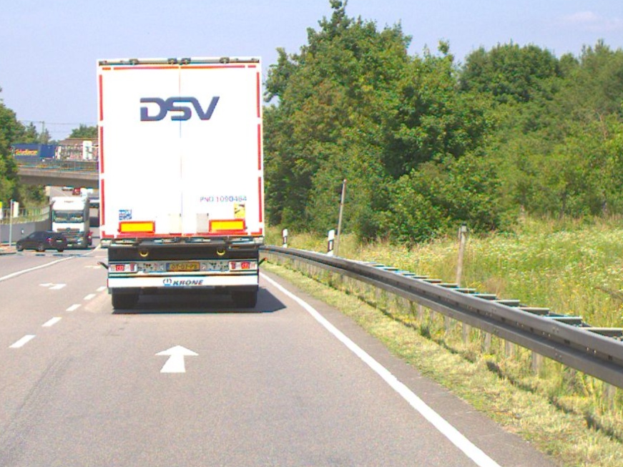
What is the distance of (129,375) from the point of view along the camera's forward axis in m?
22.9

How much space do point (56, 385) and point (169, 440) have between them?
520 cm

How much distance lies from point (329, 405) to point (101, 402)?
1.86 metres

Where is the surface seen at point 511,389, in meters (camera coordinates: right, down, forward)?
(1.69, 1.31, 20.69)

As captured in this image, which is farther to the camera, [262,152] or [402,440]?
[262,152]

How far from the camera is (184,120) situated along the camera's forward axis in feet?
122

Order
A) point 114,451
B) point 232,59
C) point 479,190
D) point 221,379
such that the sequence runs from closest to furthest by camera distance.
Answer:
1. point 114,451
2. point 221,379
3. point 232,59
4. point 479,190

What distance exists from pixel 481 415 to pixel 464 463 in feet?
11.8

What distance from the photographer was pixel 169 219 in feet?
122

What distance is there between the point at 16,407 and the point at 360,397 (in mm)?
2967

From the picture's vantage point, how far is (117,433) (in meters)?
17.0

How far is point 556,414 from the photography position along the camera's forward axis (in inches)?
723

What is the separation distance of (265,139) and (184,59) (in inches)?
67.3

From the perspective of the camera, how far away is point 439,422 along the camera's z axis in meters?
18.2

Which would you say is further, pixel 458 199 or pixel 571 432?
pixel 458 199

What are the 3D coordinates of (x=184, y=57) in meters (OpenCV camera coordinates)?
(-1.93, -2.65, 37.26)

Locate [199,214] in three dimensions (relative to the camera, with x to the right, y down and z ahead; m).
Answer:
(-1.71, -0.28, 37.28)

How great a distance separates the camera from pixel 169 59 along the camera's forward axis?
3729 cm

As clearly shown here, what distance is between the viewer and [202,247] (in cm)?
4083

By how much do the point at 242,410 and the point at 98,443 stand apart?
301 centimetres

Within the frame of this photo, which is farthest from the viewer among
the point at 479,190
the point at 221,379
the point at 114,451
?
the point at 479,190

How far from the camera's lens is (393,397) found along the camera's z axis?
2024 cm

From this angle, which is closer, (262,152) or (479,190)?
(262,152)
